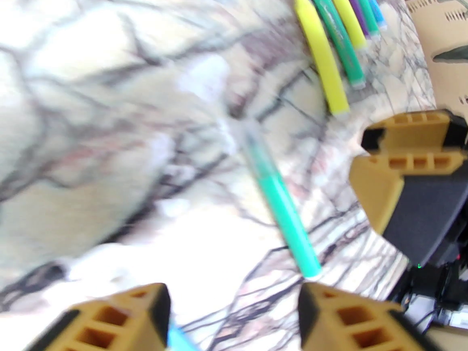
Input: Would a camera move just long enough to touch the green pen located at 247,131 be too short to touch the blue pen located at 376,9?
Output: Yes
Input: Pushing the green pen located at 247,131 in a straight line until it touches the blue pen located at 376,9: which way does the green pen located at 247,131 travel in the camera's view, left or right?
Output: Right
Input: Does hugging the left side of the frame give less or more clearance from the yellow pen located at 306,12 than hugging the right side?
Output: More
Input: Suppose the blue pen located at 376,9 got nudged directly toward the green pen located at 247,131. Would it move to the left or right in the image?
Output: Left
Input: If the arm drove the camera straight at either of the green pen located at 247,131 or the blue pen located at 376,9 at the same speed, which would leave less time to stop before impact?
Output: The green pen
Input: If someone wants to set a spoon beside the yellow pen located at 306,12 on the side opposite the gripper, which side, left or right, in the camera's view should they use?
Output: Right
